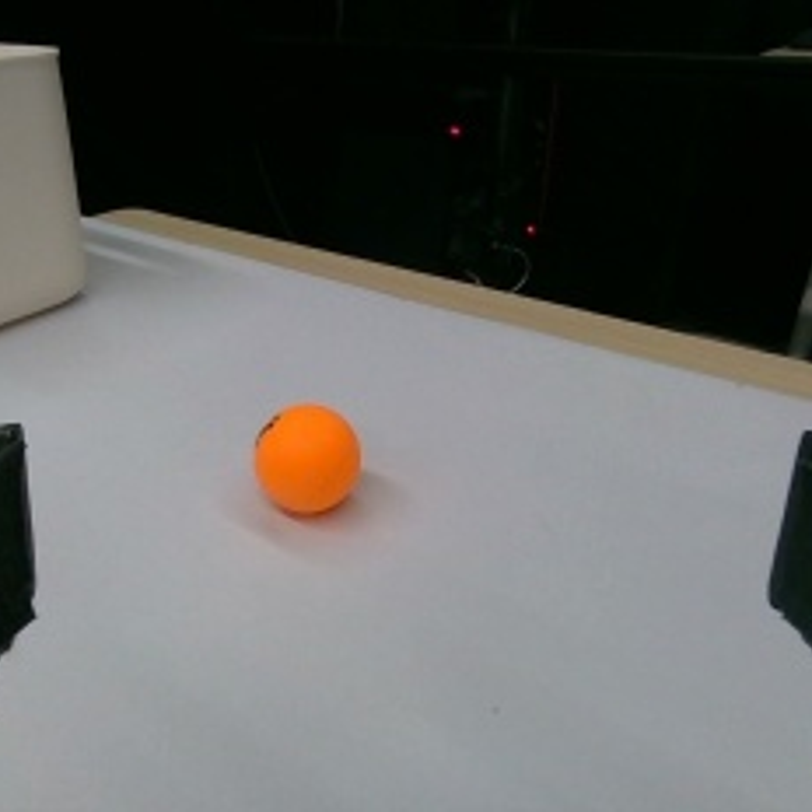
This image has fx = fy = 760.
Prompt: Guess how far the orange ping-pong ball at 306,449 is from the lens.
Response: 26.8 centimetres from the camera.

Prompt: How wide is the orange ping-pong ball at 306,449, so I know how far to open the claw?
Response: 3.6 centimetres

